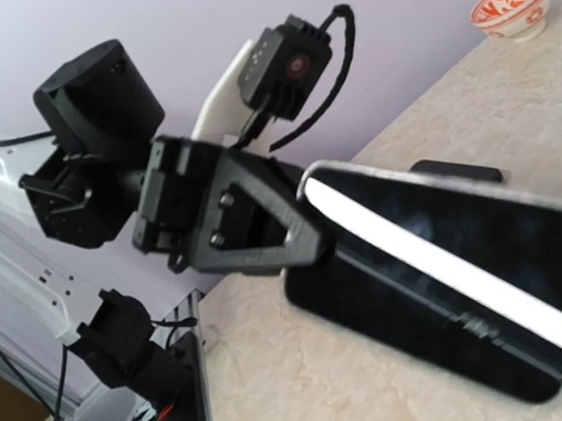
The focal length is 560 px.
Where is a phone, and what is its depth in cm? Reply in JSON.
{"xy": [475, 277], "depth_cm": 20.1}
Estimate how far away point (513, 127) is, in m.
0.57
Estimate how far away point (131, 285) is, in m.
0.83
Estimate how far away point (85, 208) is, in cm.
36.5
